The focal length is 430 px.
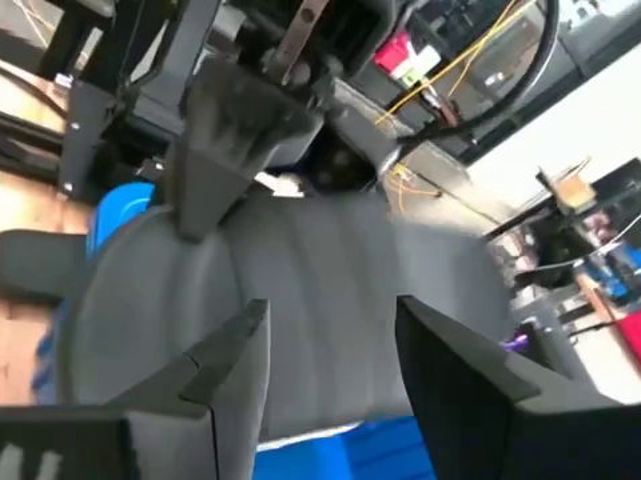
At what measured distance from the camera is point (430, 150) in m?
4.955

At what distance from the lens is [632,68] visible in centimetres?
458.1

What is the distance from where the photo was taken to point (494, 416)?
6.5cm

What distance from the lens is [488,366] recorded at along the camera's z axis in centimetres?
7.2

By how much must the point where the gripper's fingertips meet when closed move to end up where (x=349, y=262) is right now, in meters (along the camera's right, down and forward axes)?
(0.006, -0.010, 0.067)

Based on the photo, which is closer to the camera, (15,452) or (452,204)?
(15,452)

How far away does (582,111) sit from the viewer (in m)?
4.805

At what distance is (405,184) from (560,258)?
132.3 centimetres

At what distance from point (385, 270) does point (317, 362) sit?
47mm

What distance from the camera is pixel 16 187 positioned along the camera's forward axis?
1.543ft

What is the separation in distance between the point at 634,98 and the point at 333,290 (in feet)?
18.058

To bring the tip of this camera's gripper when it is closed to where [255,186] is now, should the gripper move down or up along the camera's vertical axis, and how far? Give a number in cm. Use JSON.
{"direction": "up", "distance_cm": 4.4}

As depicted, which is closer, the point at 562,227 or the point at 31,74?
the point at 31,74

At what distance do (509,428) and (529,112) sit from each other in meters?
5.784

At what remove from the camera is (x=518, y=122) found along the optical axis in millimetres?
5196

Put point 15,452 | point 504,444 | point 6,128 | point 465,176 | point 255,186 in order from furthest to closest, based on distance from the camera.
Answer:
point 465,176
point 6,128
point 255,186
point 504,444
point 15,452

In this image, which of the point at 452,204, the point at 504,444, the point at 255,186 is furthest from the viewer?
the point at 452,204

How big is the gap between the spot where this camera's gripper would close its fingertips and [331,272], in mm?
64

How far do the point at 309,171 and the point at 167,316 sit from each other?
10.4cm

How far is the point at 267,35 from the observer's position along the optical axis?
198 millimetres

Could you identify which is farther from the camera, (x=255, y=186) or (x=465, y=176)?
(x=465, y=176)

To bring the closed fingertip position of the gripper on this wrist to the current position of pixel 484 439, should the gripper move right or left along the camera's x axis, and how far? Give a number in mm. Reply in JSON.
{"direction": "right", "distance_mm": 20}

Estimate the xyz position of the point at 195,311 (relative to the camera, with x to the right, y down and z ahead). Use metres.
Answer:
(-0.047, 0.027, 0.162)

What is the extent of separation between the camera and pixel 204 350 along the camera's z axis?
7.4 centimetres

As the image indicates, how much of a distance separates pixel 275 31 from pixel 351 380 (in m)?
0.154

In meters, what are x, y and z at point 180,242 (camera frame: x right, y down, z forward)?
(-0.055, 0.001, 0.170)

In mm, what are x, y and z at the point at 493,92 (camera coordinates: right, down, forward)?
(1840, -1580, 4744)
